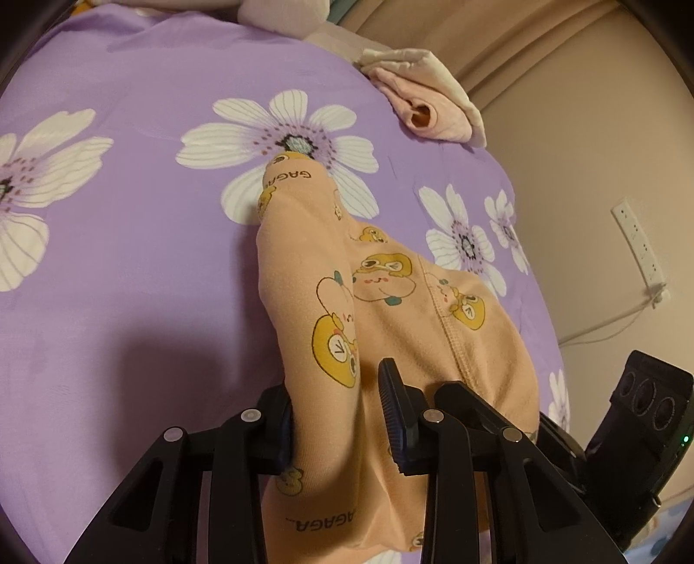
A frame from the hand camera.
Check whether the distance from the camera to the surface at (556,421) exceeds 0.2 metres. Yes
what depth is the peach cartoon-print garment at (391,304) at Approx. 14 centimetres
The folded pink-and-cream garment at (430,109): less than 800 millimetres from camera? Yes
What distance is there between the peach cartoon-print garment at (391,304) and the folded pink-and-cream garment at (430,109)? Approx. 40 centimetres
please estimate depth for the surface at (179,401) Approx. 12 centimetres
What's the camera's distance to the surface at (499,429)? Approx. 10 centimetres
